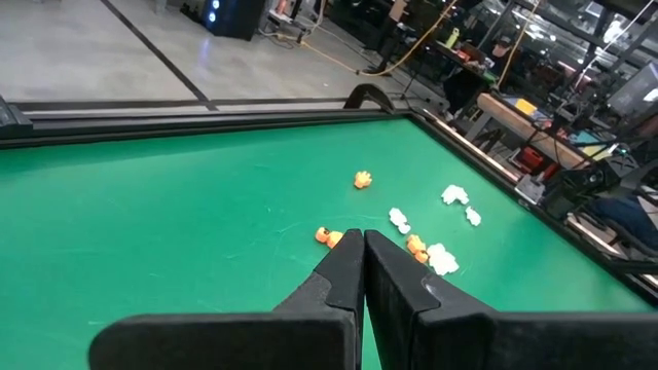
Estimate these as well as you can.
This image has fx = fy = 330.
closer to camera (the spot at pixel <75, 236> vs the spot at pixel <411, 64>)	spot at pixel <75, 236>
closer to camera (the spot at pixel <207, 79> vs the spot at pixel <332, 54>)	spot at pixel <207, 79>
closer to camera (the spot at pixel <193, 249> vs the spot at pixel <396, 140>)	spot at pixel <193, 249>
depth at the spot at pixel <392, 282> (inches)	2.8
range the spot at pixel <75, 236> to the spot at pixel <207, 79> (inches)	83.6
